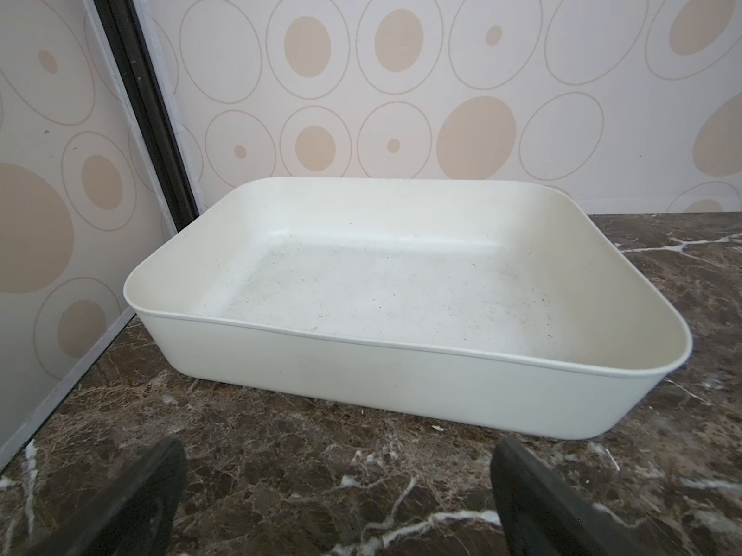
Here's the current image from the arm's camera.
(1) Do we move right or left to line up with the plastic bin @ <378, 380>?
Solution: right
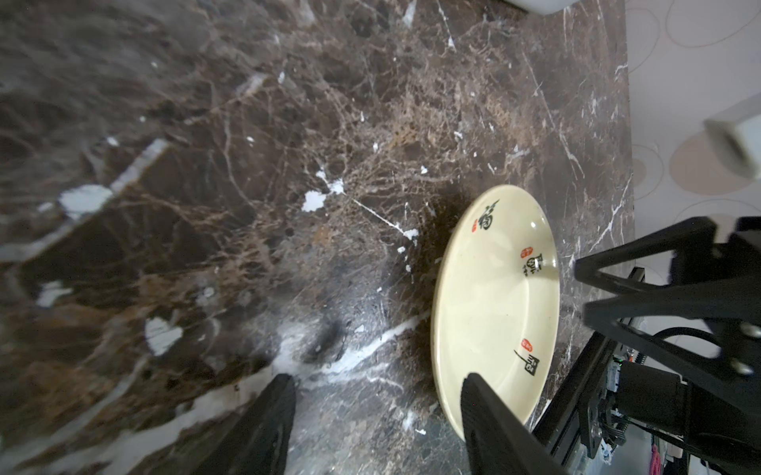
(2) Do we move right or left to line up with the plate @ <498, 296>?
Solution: right
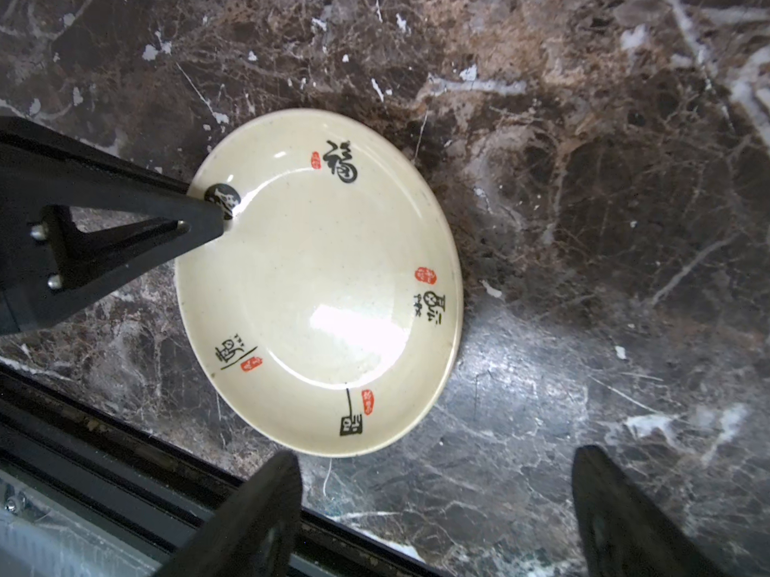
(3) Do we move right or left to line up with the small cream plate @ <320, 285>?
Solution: left
